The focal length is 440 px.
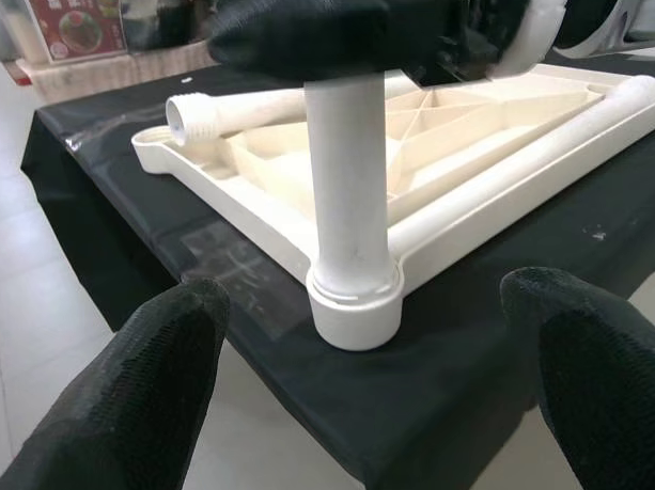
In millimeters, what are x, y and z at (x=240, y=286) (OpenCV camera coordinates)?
(-57, 28, 292)

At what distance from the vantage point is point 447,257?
267mm

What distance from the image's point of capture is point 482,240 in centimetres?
28.4

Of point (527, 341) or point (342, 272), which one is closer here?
point (527, 341)

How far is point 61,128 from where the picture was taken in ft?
1.935

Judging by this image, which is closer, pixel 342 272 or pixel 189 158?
pixel 342 272

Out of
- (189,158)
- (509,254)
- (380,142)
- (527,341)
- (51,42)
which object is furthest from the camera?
(51,42)

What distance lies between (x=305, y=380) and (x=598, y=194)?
0.268 m

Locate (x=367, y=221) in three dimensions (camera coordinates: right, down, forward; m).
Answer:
(0.018, -0.010, 0.197)

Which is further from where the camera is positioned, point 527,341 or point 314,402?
point 314,402

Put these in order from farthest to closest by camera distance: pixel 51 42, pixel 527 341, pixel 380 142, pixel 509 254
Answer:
1. pixel 51 42
2. pixel 509 254
3. pixel 380 142
4. pixel 527 341

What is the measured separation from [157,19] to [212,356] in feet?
3.237

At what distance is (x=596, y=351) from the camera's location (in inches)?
2.78

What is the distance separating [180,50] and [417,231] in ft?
2.780

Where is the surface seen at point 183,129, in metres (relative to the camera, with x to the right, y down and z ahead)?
(-0.130, -0.104, 0.395)

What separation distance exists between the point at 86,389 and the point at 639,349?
0.269 feet

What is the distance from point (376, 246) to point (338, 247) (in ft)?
0.061

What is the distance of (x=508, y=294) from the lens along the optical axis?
9.7cm

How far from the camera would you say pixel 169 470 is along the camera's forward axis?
0.069 metres

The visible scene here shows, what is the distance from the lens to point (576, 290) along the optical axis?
80 millimetres

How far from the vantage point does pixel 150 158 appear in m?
0.426

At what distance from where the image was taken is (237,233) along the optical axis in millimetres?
343

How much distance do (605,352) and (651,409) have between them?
0.034 ft
